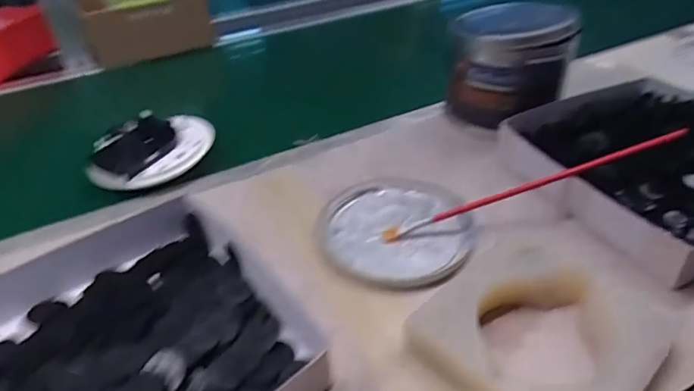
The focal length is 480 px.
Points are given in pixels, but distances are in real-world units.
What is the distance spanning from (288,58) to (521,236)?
32.13 inches

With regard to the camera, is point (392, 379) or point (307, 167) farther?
point (307, 167)

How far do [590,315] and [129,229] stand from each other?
35.5 centimetres

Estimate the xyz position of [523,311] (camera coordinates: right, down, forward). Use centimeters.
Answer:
(12.5, 8.2, 34.3)

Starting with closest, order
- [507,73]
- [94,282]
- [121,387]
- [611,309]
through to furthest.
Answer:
[121,387], [611,309], [94,282], [507,73]

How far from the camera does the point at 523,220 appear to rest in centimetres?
40.8

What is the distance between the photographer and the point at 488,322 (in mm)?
337

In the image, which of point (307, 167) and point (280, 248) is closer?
point (280, 248)

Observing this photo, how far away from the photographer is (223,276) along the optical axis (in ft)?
1.204

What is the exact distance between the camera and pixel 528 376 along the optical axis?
284mm

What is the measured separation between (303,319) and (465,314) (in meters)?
0.112

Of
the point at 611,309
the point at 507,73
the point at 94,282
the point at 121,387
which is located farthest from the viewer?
the point at 507,73

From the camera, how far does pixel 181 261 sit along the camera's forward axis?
1.299 feet

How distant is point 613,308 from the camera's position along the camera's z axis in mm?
333

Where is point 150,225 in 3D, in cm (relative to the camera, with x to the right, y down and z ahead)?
(-16.3, 2.5, 40.3)

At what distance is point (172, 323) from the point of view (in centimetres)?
33.5

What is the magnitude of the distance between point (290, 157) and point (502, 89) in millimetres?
229

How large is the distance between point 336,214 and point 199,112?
71.5 cm

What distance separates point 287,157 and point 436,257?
0.205 meters

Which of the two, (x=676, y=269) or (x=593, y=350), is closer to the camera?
(x=593, y=350)

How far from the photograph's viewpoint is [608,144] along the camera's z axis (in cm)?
48.3

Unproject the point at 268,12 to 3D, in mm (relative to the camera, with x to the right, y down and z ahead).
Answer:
(-182, -424, 1123)

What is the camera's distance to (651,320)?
12.90 inches
